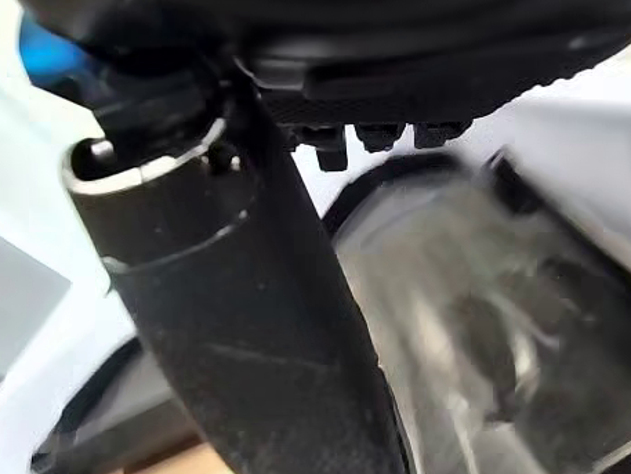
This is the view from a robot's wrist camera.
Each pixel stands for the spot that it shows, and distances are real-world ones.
Euclidean distance the spot at pixel x=355, y=405 to the spot at pixel x=352, y=68: 6 cm.
the spot at pixel x=352, y=68 z-depth: 6 cm.
depth at the spot at pixel x=304, y=382: 7 cm.
the spot at pixel x=138, y=17 or the spot at pixel x=355, y=405 farther away: The spot at pixel x=355, y=405.
